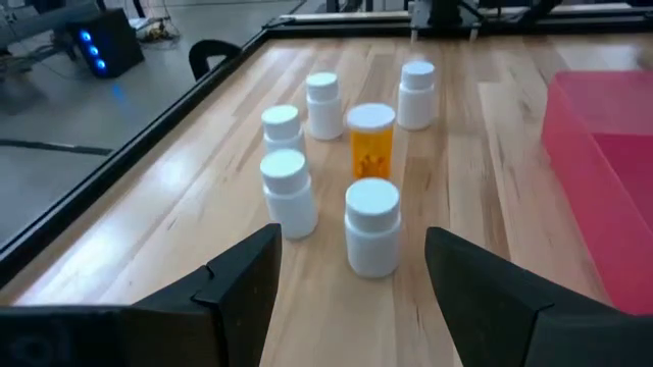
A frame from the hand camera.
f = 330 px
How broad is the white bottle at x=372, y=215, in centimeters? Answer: Approximately 3.7 cm.
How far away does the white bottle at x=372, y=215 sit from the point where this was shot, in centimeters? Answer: Approximately 20.8 cm.
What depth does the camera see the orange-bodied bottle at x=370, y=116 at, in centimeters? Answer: Approximately 30.3 cm.
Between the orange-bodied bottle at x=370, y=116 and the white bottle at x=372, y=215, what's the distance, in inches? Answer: Approximately 5.0 in.
